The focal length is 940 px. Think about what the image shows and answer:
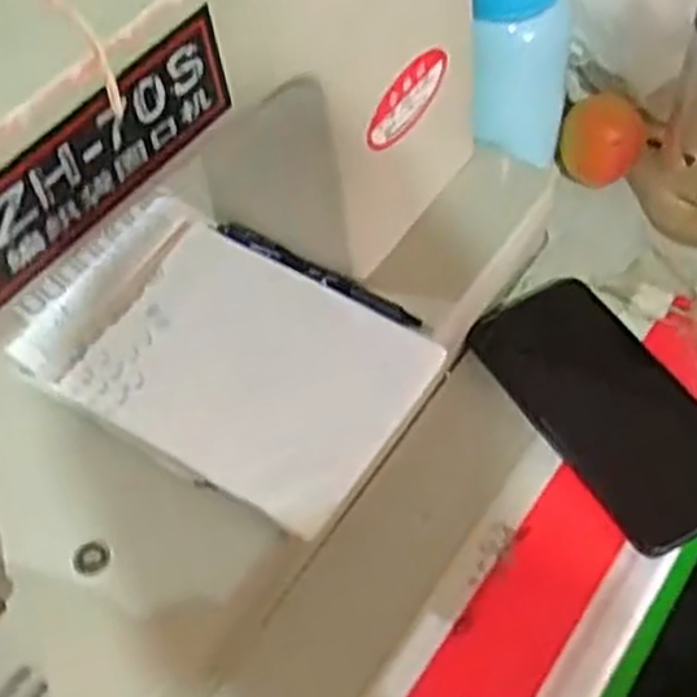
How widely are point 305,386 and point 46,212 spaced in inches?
7.70

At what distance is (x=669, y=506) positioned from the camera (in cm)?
55.0

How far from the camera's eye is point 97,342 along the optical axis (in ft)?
1.652

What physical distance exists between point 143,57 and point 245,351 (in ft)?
0.664

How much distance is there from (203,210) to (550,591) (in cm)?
29.0

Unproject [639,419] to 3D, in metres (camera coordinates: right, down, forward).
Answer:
(0.169, 0.042, 0.551)

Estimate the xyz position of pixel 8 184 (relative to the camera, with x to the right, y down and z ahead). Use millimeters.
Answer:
(-107, -51, 295)

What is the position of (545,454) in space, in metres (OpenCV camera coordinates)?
(0.106, 0.058, 0.508)

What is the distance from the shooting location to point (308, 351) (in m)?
0.492

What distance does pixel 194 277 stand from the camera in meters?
0.524

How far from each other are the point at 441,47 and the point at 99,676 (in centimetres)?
34.5

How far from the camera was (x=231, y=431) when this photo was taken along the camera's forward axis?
46.6 centimetres

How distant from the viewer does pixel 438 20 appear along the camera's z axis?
470 millimetres

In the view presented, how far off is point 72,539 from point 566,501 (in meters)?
0.250

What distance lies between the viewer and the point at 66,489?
18.12 inches

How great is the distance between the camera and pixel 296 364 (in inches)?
19.23

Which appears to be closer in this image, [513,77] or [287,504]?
[287,504]

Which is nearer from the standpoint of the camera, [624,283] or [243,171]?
[243,171]

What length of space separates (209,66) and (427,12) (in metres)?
0.156

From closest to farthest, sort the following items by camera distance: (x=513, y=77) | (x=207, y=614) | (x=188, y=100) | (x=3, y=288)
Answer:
(x=3, y=288), (x=188, y=100), (x=207, y=614), (x=513, y=77)

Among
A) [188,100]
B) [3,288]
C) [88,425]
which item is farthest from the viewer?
[88,425]

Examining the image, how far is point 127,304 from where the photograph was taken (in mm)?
517

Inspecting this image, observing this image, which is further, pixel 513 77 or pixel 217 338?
pixel 513 77
